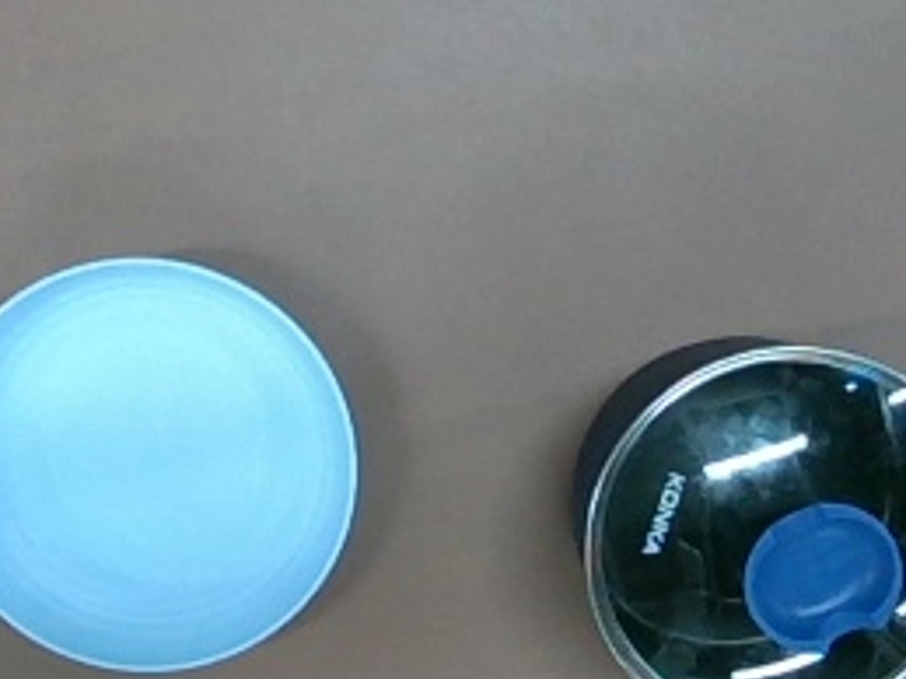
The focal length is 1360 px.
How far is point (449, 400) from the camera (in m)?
0.657
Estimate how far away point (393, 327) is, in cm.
65.2
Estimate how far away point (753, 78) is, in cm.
63.5
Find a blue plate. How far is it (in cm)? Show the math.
Position in the image: (145, 467)
Edge pixels: (143, 260), (143, 670)
Size in pixels = 670 - 260 = 410 px
True size: about 19.5 cm
Distance from the camera = focal length * true size / size in pixels = 1360 * 19.5 / 410 = 64.7 cm
